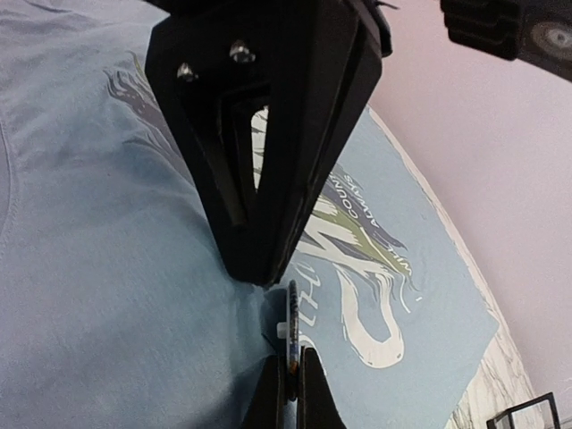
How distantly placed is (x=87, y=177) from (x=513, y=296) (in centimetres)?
68.2

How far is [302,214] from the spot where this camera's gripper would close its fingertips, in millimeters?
52

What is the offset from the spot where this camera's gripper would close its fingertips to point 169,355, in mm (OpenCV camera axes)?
(-46, 7, 18)

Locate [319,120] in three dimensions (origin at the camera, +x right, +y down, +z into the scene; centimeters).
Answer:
(1.0, -2.2, 7.1)

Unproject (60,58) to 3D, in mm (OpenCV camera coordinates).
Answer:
(-157, -111, 163)

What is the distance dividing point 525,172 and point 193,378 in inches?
24.99

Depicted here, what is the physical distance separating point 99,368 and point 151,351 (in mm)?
23

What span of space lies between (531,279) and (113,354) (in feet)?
2.17

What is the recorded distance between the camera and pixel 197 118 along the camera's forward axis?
3.54 inches

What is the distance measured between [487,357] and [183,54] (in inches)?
18.33

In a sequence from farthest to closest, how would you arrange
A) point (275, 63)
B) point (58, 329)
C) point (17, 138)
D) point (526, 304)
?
point (526, 304) → point (17, 138) → point (58, 329) → point (275, 63)

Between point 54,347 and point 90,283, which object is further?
point 90,283

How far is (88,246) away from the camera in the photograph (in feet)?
0.38

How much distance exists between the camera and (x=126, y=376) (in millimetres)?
96

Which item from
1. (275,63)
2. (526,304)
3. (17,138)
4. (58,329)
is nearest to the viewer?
(275,63)

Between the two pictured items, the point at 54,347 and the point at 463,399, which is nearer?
the point at 54,347

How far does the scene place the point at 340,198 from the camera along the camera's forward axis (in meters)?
0.30

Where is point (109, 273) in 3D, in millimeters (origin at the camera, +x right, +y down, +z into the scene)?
(-72, 26, 116)

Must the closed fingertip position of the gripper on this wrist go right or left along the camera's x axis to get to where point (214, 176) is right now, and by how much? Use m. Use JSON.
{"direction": "left", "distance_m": 0.020}

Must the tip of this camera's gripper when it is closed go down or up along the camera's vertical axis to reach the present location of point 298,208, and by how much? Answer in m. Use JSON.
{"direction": "up", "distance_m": 0.053}

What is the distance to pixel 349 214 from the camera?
29.0cm

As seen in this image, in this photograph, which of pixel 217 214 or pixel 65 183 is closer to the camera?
pixel 217 214

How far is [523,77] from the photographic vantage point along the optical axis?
0.44 meters

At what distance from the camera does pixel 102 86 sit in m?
0.18

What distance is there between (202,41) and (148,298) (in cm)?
10.3

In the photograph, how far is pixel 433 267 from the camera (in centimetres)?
34.9

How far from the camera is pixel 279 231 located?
0.267 ft
